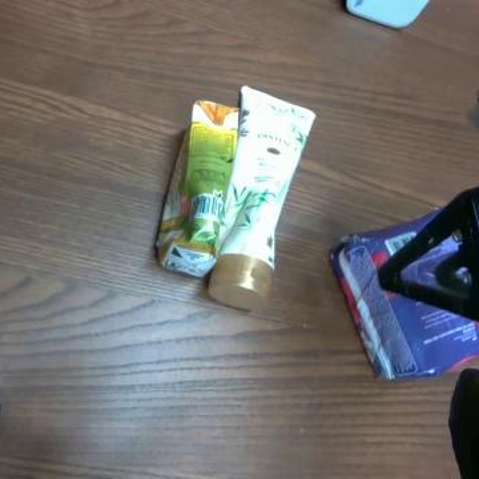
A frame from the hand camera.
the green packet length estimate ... 5.5 inches
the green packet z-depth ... 12.2 inches
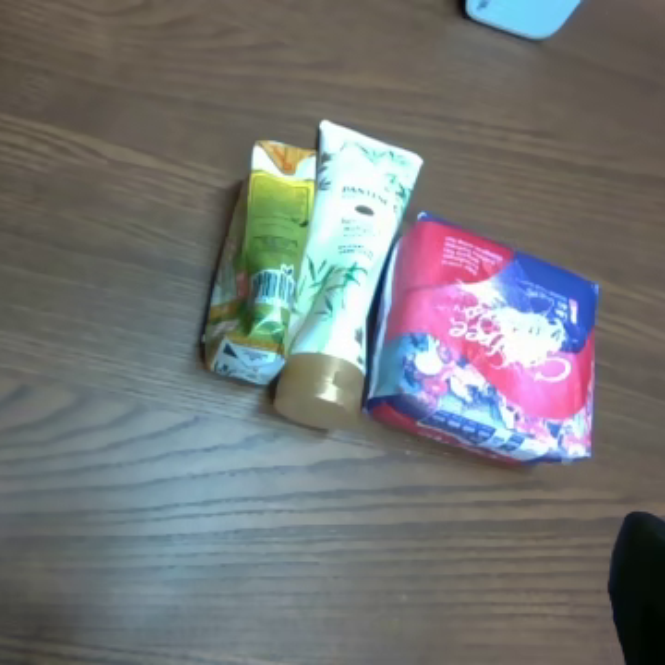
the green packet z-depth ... 12.3 inches
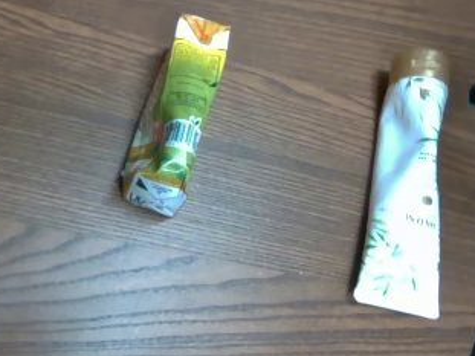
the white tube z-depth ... 14.6 inches
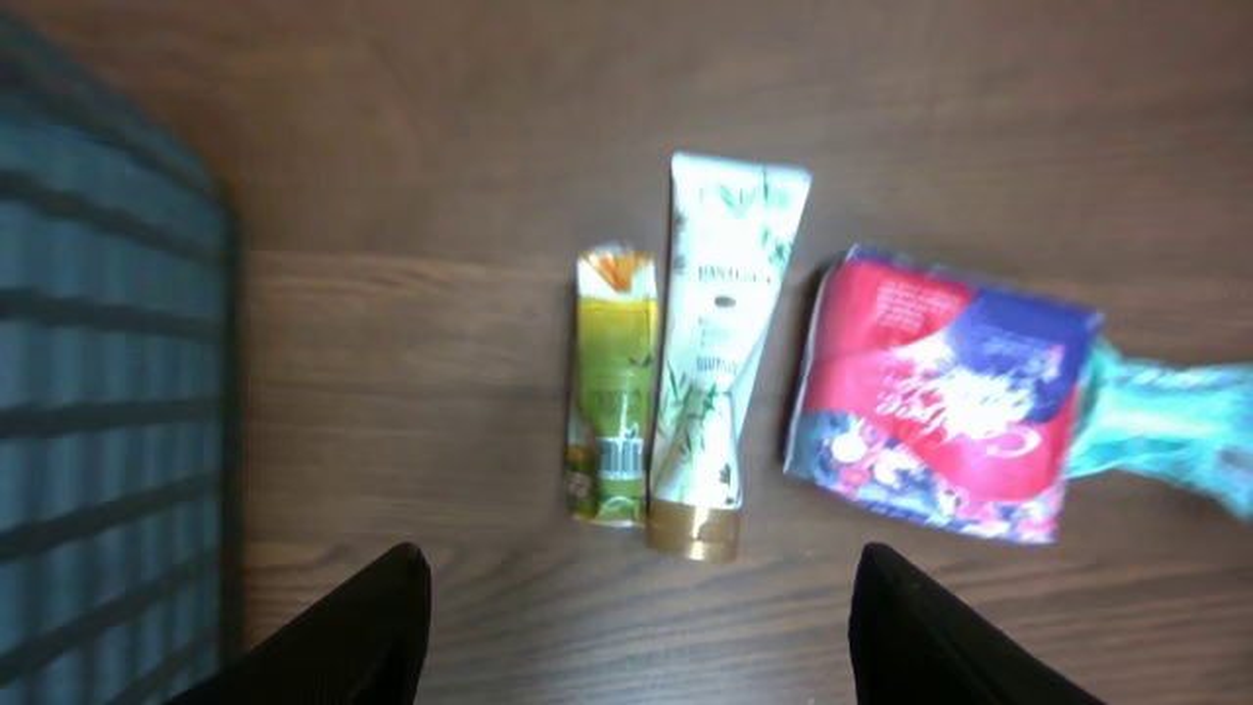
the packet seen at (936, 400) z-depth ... 11.9 inches
